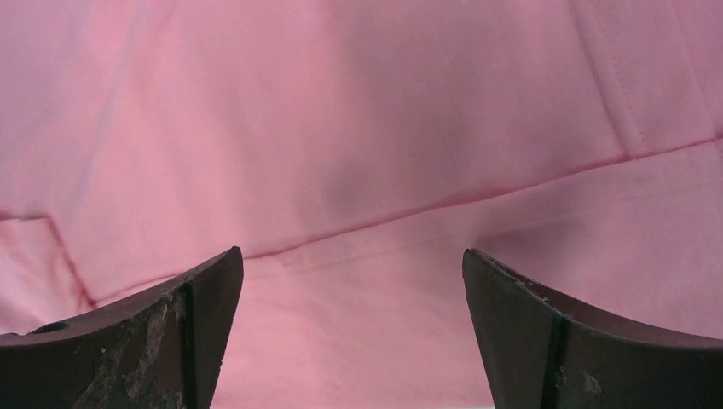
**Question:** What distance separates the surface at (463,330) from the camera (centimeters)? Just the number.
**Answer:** 16.7

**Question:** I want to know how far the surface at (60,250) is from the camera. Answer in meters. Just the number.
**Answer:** 0.271

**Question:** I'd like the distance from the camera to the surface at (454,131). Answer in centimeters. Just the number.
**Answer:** 14.3

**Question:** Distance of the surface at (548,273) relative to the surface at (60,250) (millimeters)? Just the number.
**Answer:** 324

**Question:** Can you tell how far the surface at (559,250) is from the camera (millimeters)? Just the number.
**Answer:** 141

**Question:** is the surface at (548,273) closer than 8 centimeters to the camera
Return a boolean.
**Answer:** false

